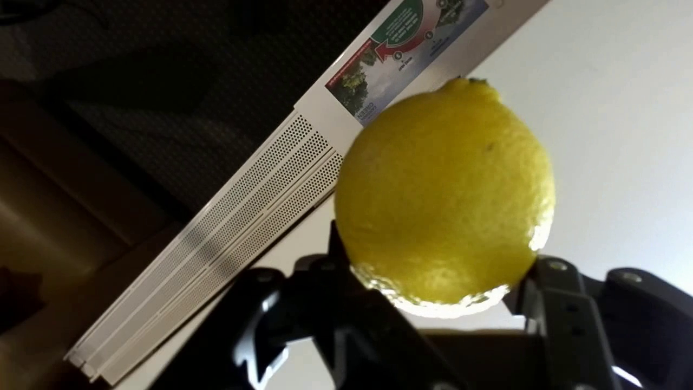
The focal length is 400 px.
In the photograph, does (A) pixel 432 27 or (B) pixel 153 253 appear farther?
(B) pixel 153 253

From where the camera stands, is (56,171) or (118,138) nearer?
(56,171)

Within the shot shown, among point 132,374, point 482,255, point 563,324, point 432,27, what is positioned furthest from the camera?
point 132,374

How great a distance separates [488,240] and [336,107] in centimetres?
44.3

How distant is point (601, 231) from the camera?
34.6 cm

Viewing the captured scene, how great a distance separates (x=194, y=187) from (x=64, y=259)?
1.449 ft

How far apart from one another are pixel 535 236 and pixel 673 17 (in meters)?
0.29

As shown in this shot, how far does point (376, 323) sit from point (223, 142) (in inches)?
49.02

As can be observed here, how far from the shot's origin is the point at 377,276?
4.66 inches

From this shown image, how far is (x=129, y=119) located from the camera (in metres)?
1.29

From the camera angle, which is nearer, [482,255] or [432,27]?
[482,255]

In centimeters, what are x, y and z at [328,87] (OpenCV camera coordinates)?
(-2.3, -14.5, 52.2)

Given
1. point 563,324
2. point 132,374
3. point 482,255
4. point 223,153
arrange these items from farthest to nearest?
1. point 223,153
2. point 132,374
3. point 482,255
4. point 563,324

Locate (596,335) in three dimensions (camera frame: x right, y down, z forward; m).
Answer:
(0.054, 0.030, 0.086)

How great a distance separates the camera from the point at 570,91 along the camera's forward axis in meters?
0.32

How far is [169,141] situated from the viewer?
1.29m

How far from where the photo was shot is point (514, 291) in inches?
5.36

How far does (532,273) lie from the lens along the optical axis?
126 millimetres

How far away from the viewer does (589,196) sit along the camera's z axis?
33.9 cm

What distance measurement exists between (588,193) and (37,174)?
4.342ft

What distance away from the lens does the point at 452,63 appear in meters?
0.48

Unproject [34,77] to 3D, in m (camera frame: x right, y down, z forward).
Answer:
(-1.024, -0.393, 1.304)

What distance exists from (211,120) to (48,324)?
67.5cm
